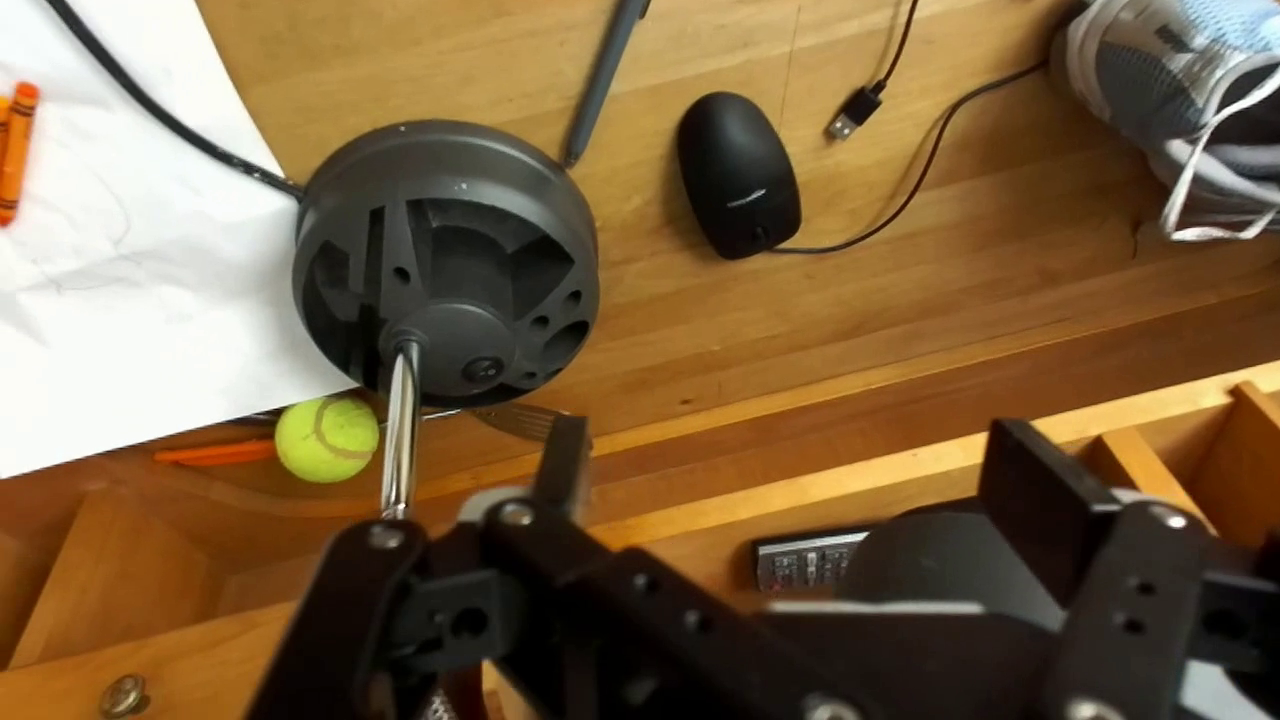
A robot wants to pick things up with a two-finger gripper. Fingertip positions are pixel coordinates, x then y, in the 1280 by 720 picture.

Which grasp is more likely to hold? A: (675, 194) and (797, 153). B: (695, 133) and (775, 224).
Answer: A

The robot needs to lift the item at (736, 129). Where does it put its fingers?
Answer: [[672, 205], [804, 153]]

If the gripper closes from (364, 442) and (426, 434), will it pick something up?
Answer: Yes

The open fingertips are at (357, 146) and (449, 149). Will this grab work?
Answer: No

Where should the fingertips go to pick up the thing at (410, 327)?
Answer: [[335, 428], [467, 462]]

